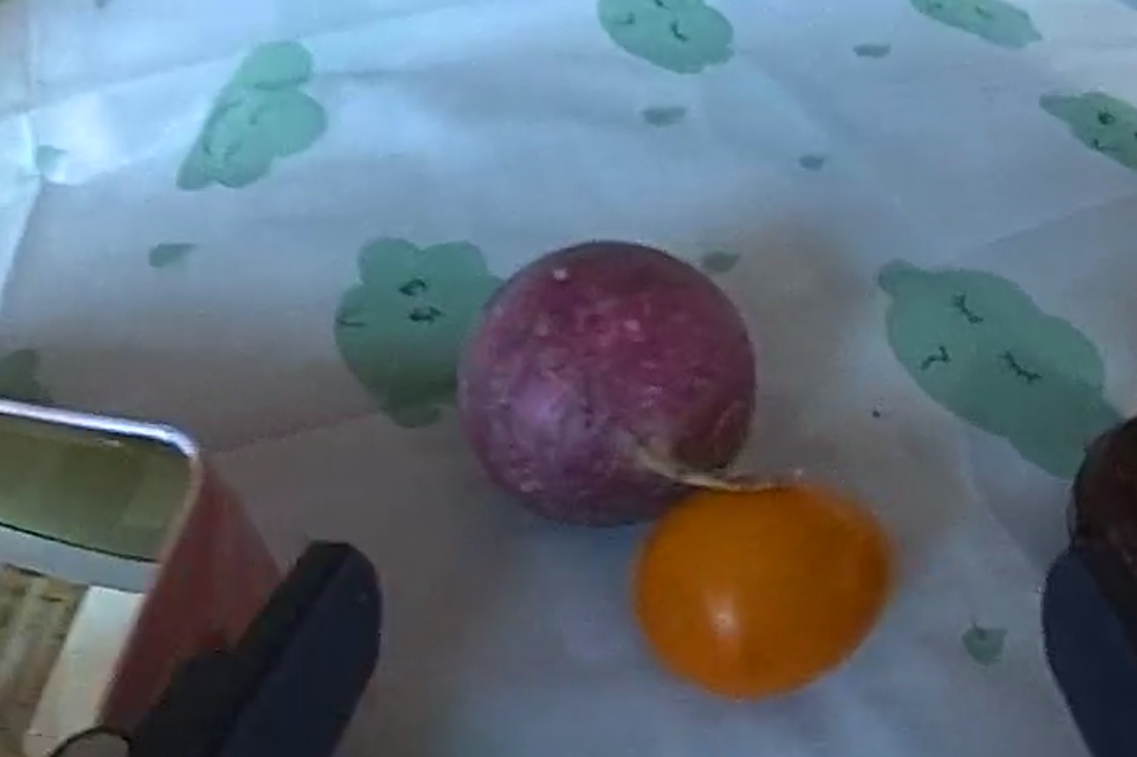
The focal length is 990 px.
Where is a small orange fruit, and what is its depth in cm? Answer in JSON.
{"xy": [763, 589], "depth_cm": 14.0}
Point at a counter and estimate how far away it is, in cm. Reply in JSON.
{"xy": [578, 95], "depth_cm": 30.6}
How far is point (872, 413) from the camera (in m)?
0.202
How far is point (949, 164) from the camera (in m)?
0.277
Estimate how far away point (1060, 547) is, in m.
0.175
